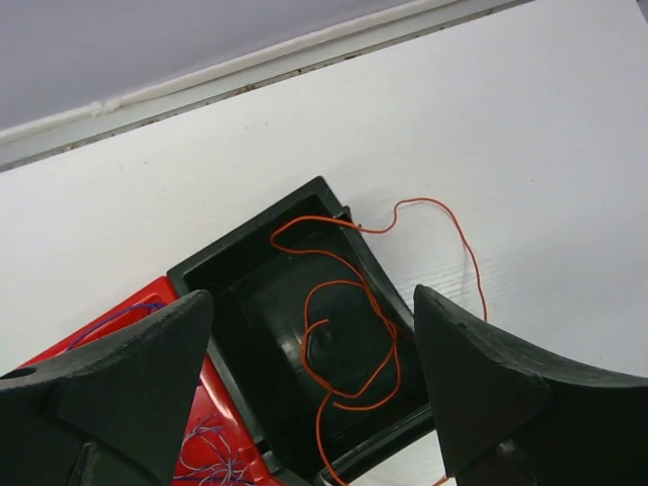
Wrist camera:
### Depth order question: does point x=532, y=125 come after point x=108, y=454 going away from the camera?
yes

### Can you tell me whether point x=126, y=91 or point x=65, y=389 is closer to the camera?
Pretty sure it's point x=65, y=389.

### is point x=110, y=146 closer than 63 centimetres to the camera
yes

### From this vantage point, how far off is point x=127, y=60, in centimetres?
Its depth is about 35 centimetres.

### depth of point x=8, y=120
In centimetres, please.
About 38 centimetres.

